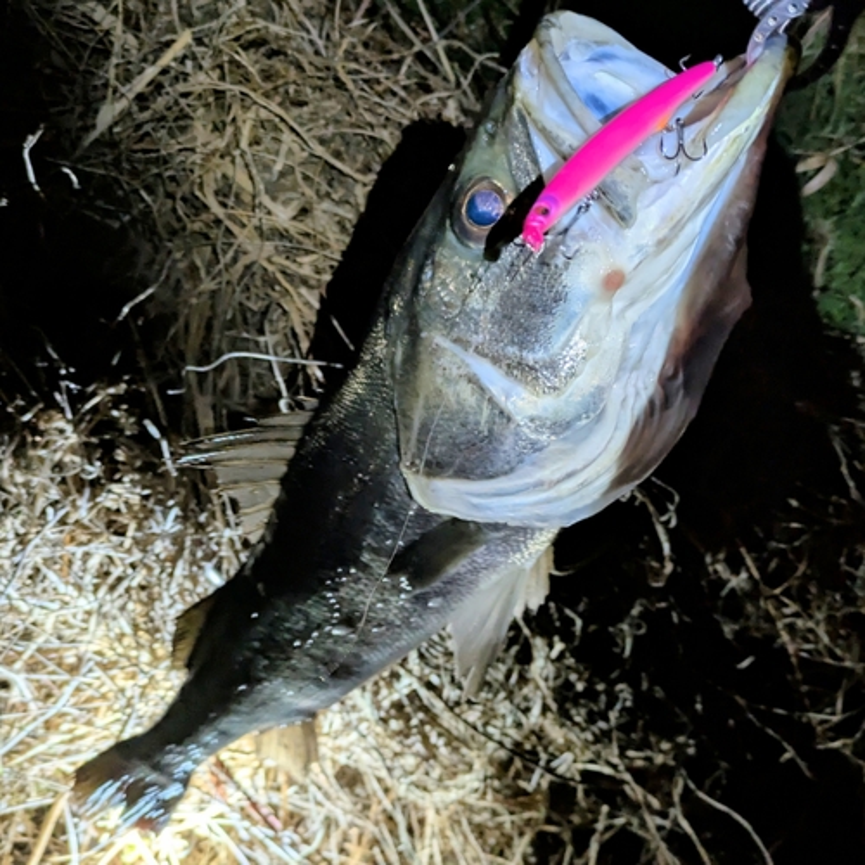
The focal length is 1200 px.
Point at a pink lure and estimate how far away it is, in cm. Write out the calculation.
Location: (611, 149)
Endpoints: (523, 232), (715, 61)
Size in the image = sqrt((715 - 523)^2 + (232 - 61)^2) = 257 px
Real size: about 11.2 cm
Depth = focal length * real size / size in the image = 1200 * 11.2 / 257 = 52.3 cm
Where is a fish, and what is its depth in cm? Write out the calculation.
Location: (474, 407)
Endpoints: (149, 822), (772, 40)
Size in the image = sqrt((772 - 149)^2 + (822 - 40)^2) = 1000 px
Real size: about 52.6 cm
Depth = focal length * real size / size in the image = 1200 * 52.6 / 1000 = 63.1 cm
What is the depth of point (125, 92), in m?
0.831
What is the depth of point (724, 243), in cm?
60.0
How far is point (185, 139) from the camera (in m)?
0.840
